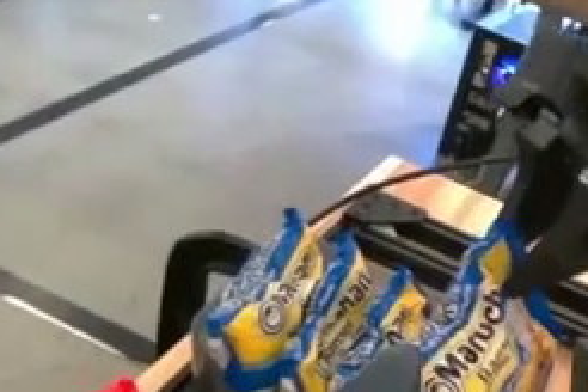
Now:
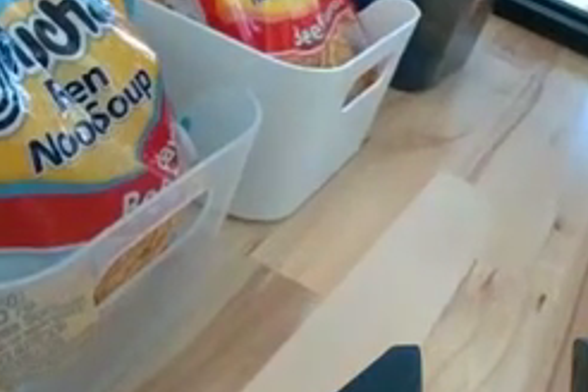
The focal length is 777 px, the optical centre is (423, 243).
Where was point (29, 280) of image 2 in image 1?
out of view
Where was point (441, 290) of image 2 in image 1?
out of view
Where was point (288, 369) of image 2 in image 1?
out of view
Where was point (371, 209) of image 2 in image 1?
out of view
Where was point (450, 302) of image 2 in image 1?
out of view
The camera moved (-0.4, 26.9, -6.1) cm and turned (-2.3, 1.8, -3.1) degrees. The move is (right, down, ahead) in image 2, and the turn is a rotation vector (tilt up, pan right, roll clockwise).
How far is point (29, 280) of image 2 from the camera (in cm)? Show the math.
Same point in image 1: out of view, so can't triangulate
Estimated depth ≈ 17.7 cm
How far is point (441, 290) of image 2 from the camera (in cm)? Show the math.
Same point in image 1: out of view, so can't triangulate
Estimated depth ≈ 34.6 cm
